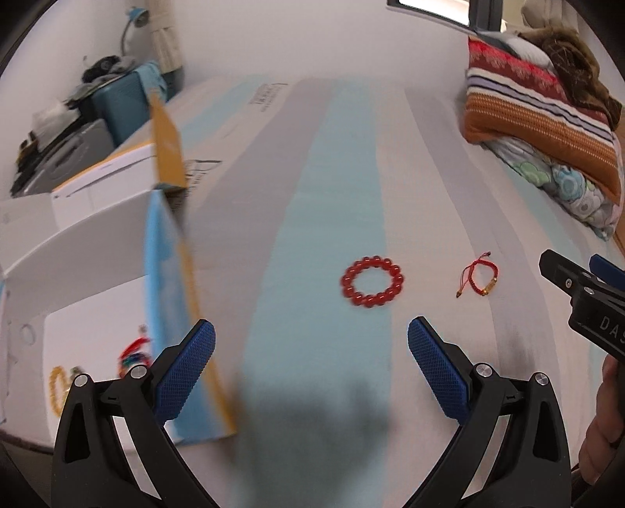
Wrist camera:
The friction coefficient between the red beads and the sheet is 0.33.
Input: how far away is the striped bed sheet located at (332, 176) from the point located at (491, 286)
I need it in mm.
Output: 325
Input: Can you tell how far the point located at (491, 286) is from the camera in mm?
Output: 267
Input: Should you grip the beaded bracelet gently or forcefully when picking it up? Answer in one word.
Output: Gently
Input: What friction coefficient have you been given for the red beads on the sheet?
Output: The friction coefficient I've been given is 0.33.
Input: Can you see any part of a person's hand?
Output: Yes, at the right edge.
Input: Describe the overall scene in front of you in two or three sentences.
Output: I'm looking over a bed covered with a striped sheet, with two red bracelets lying on it and an open box holding more bracelets on the left. Folded bedding is piled at the upper right, and various belongings sit at the upper left. The dark jaws of a gripper with blue pads are in the foreground, and part of a hand shows at the right edge.
